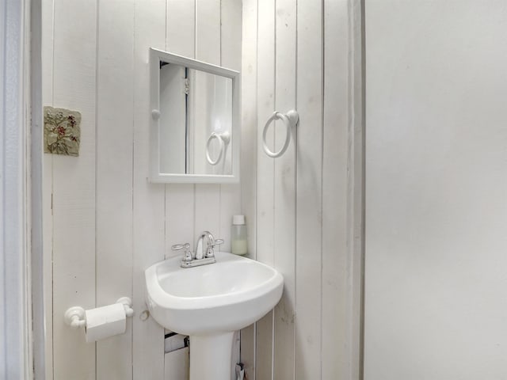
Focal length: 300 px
Question: I'd like the distance from the camera to the wall-mounted mirror. Measure in m. Leave out the unit.
Answer: 1.086

Question: Which of the toilet paper holder and the soap dispenser bottle is the camera farther from?
Answer: soap dispenser bottle

Question: So how far is the toilet paper holder located at 79,313 from the towel ring located at 287,123? Measure in m. Leave out the unit.
Answer: 0.828

Question: Tell me how far into the scene the toilet paper roll sits, measured from the camera. Measure in m. Leave out the unit.
Answer: 0.838

Question: Distance of the white mirror frame located at 156,123 relative to the wall-mounted mirror located at 192,121? Measure in m. Leave out the unit.
Answer: 0.134

Question: Which is at less depth: the towel ring located at 287,123 or the point at 20,4?
Answer: point at 20,4

Question: Estimate the distance from the camera to the white mirror frame. Measure in m. Leave out the unit.
Answer: 1.007

